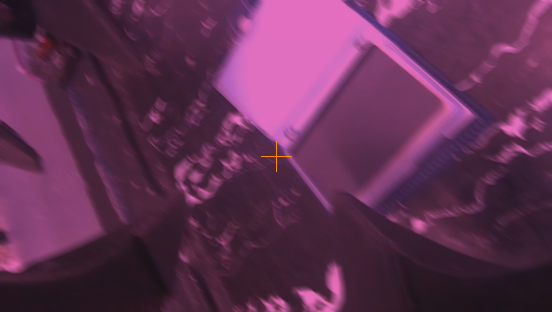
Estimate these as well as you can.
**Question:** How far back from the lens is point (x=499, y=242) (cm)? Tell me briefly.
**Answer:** Around 17.9 cm.

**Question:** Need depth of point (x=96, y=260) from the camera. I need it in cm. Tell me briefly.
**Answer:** 7.4 cm or so.

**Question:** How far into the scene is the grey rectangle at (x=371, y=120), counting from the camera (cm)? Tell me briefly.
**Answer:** It's about 19.9 cm away.

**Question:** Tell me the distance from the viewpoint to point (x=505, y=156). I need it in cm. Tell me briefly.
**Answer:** 17.4 cm, roughly.

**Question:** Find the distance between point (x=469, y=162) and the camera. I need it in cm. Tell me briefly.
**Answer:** Close to 18.4 cm.

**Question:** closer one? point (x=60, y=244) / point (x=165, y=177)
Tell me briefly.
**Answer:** That would be point (x=165, y=177).

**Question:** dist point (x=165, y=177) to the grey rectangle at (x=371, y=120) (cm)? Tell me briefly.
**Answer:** Looks like 22.2 cm.

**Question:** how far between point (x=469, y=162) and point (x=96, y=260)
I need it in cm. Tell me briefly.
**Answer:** Roughly 17.5 cm in a straight line.

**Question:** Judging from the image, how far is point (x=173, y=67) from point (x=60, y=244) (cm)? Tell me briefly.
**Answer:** About 37.7 cm apart.

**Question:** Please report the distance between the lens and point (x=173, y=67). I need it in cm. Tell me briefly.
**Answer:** Roughly 32.1 cm from the viewpoint.

